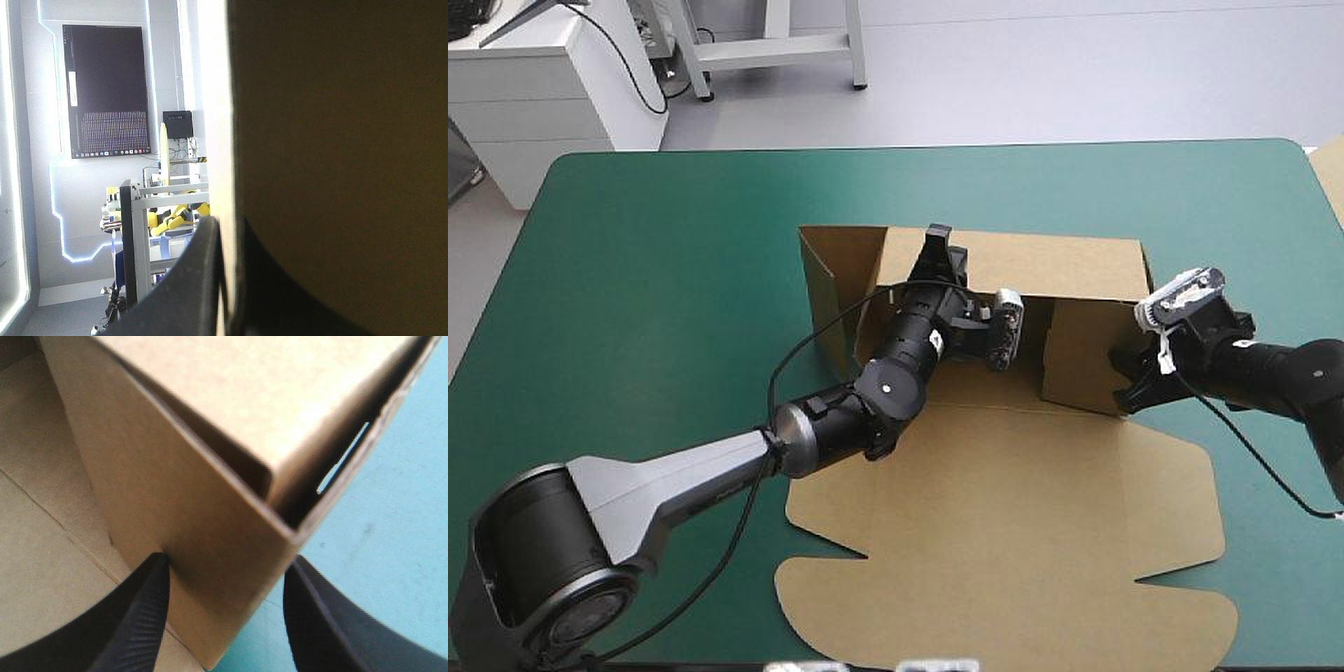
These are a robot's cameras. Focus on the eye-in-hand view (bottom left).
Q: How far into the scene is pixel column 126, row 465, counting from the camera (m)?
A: Pixel column 126, row 465 sits about 0.100m away.
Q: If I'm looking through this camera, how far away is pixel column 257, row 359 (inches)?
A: Depth: 2.7in.
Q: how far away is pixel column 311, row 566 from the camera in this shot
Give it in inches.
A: It's roughly 4.3in from the lens.
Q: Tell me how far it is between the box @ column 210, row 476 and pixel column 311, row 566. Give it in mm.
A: About 59mm, straight-line.
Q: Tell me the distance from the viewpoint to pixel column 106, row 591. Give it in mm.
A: Its depth is about 228mm.
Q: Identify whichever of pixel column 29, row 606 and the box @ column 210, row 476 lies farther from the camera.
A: That would be pixel column 29, row 606.
